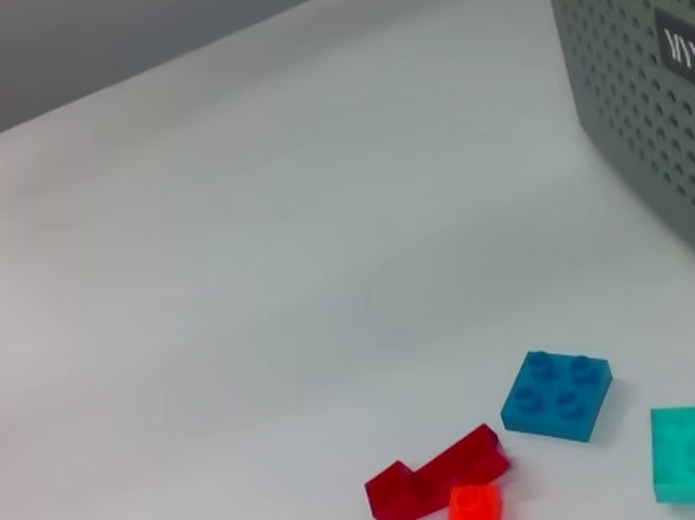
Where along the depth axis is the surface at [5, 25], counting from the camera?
Roughly 31.5 inches from the viewpoint.
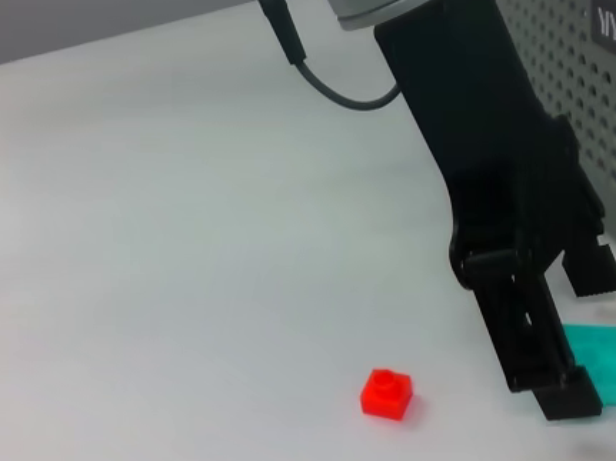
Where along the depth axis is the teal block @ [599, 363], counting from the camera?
Roughly 12.7 inches from the viewpoint.
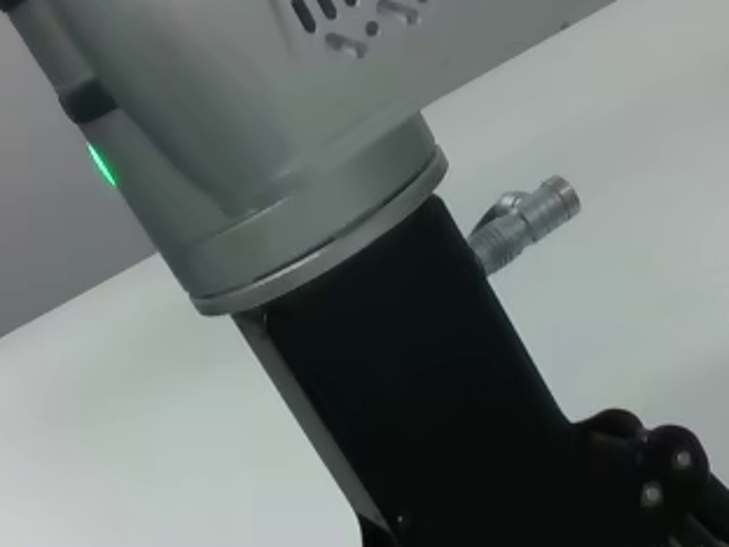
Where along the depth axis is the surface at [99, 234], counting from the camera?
Roughly 33.9 inches from the viewpoint.
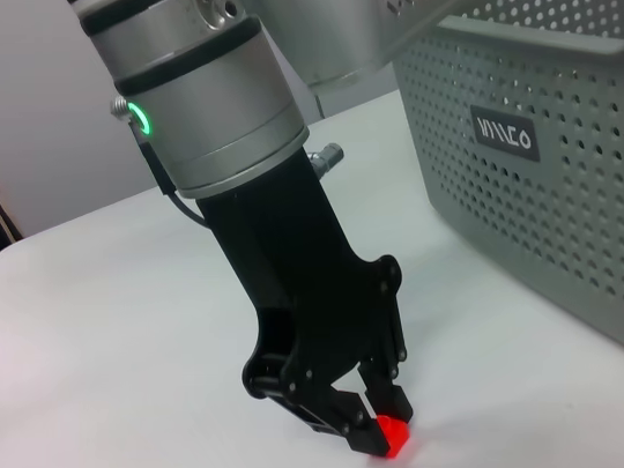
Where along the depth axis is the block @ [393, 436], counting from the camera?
Roughly 12.8 inches from the viewpoint.
